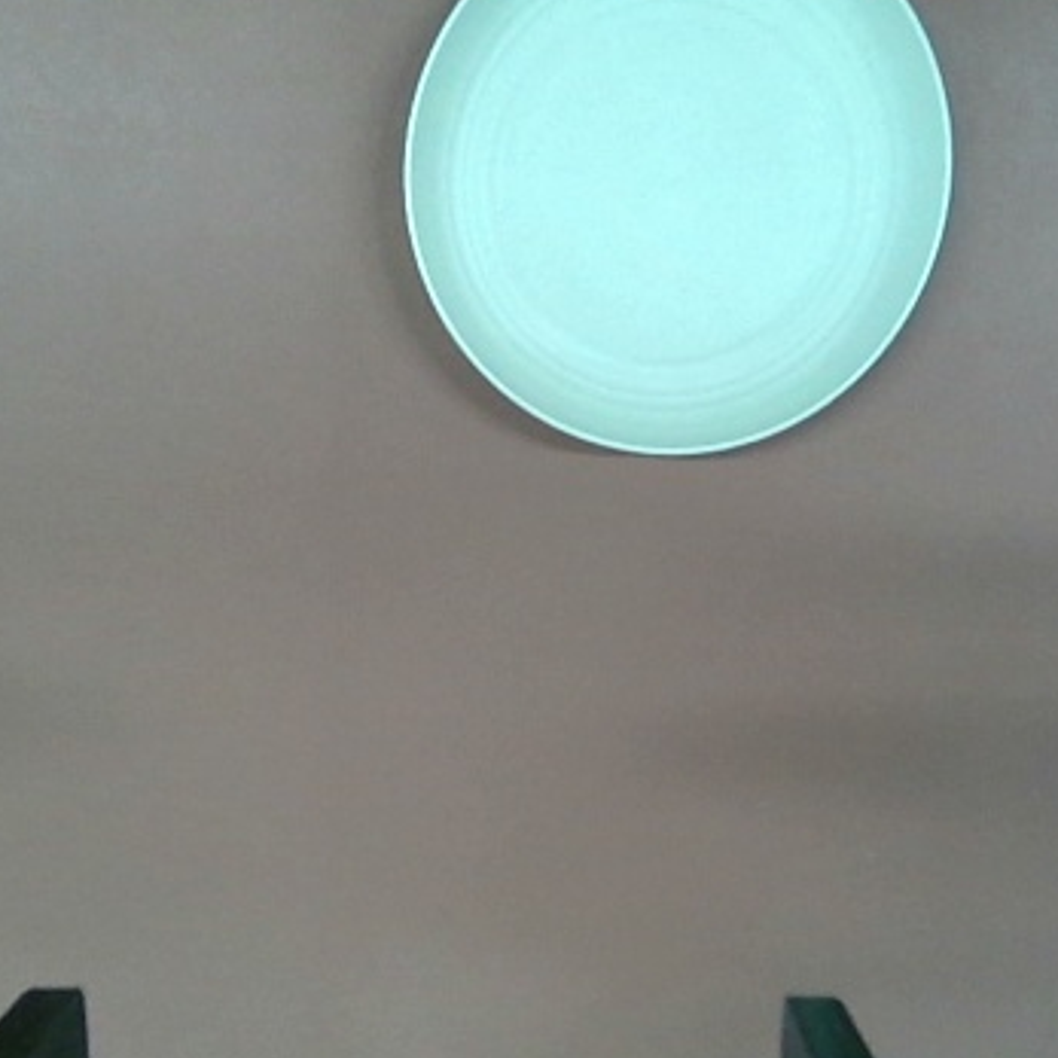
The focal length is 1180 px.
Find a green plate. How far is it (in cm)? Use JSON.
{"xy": [681, 117], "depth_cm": 49.7}
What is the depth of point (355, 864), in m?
0.592
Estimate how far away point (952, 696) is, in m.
0.565
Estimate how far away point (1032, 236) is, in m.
0.512
